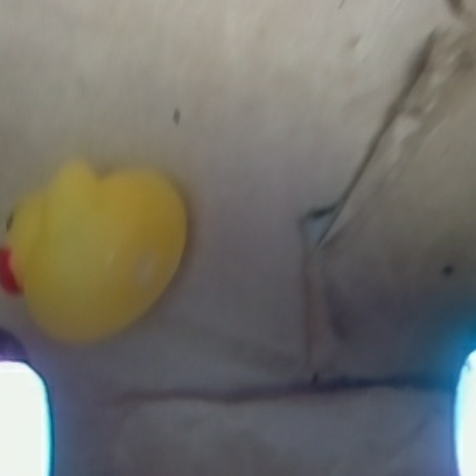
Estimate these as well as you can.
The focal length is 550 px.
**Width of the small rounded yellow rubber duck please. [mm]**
~33mm

